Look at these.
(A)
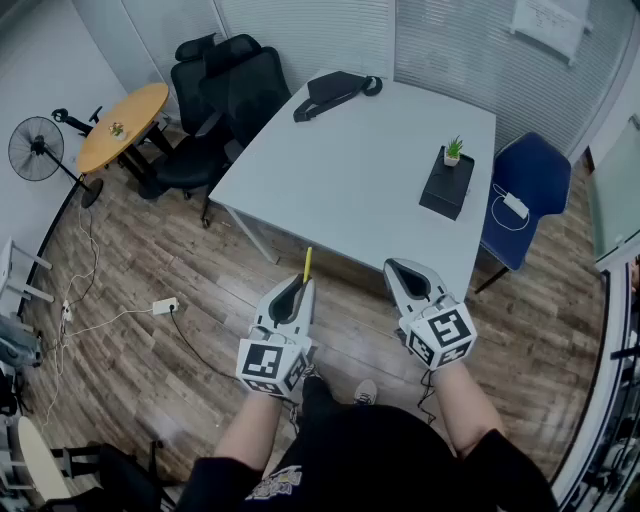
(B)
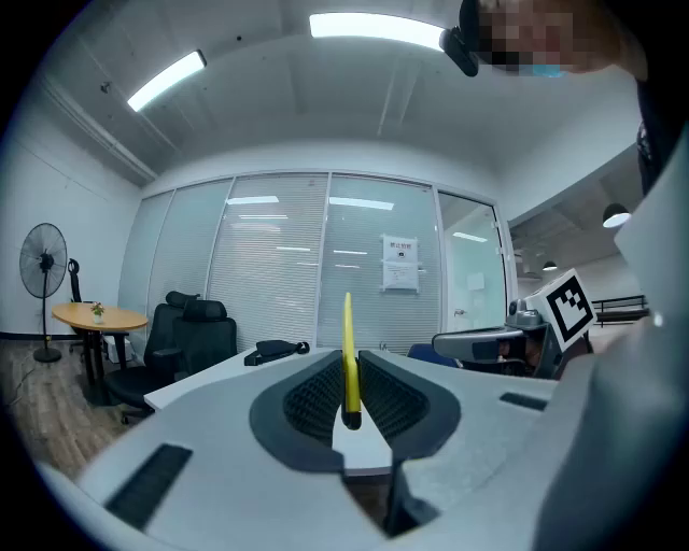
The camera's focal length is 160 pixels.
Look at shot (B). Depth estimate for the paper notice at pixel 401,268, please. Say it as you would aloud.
Four feet
